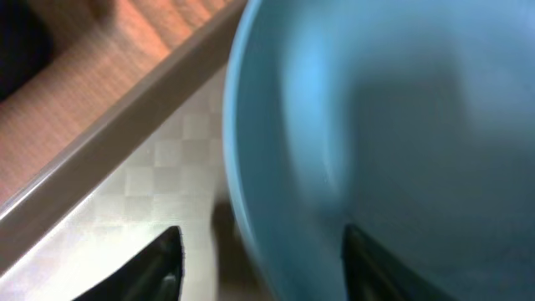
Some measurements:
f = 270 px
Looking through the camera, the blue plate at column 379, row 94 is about 133 mm away.
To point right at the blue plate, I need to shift 56 mm to the right and 40 mm up.
